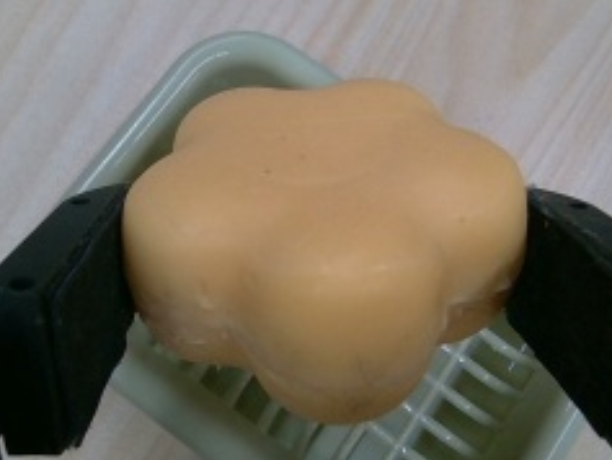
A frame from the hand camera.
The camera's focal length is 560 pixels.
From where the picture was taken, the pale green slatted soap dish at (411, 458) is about 5.3 in away.
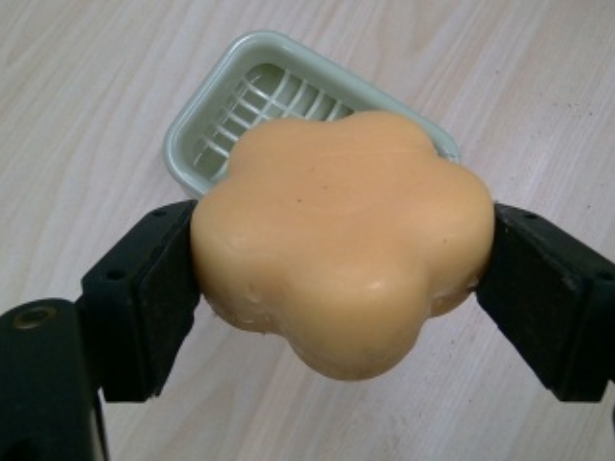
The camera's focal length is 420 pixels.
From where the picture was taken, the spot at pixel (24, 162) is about 8.6 in away.
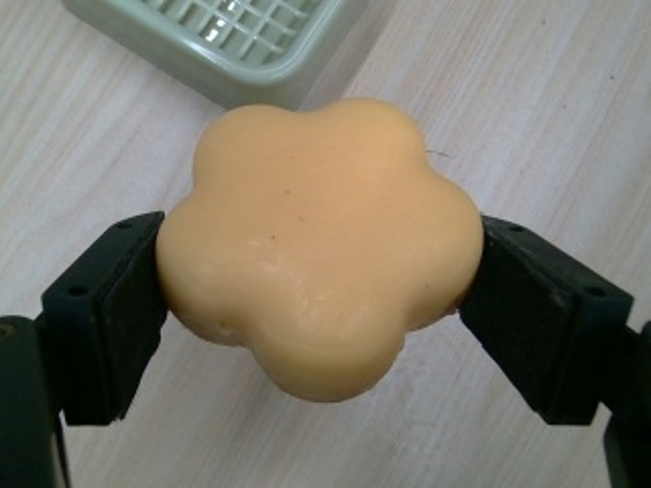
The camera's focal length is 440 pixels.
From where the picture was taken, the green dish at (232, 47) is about 6.5 in away.
